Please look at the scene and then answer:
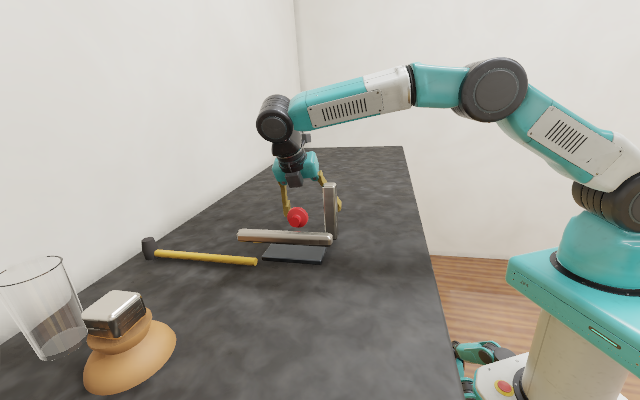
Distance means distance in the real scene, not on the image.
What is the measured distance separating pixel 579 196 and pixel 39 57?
1042mm

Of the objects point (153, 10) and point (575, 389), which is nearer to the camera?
point (575, 389)

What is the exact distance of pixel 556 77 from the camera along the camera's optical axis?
1601 mm

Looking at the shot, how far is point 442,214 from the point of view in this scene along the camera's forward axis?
203.4cm

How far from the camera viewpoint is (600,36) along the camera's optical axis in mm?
1496

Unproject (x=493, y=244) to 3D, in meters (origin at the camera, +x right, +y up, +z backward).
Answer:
(1.254, -0.322, -2.032)

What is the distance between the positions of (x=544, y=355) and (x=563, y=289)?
24.2 centimetres

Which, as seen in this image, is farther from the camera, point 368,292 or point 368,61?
point 368,61

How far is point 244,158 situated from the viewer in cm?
119.4

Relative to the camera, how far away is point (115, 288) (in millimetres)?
537

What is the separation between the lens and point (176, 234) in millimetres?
739

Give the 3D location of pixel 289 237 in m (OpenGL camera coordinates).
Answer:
(-0.053, -0.065, -0.490)

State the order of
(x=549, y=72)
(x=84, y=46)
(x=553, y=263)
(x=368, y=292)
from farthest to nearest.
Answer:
(x=549, y=72) > (x=553, y=263) > (x=84, y=46) > (x=368, y=292)

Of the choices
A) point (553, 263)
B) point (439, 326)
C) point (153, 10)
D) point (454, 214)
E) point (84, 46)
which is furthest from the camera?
point (454, 214)

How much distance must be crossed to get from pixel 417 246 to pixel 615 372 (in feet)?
1.588

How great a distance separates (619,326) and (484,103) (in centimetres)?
43.2

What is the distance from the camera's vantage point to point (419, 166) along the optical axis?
194.7 cm

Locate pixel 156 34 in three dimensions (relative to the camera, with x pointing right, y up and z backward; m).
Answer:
(-0.424, 0.429, -0.729)

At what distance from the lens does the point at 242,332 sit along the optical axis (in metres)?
0.417

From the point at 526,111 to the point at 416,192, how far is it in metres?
1.591

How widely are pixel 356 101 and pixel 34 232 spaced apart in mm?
603

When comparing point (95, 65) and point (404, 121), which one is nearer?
point (95, 65)

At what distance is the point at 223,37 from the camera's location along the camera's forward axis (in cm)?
102.3
